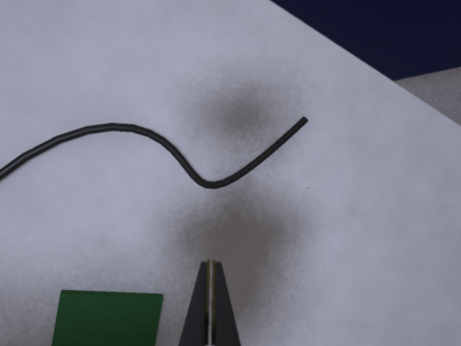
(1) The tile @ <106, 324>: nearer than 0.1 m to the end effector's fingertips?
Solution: no
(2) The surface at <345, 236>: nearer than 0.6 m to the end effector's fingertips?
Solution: yes
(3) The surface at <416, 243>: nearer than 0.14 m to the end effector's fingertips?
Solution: no
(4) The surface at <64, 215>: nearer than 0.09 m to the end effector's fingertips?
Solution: no
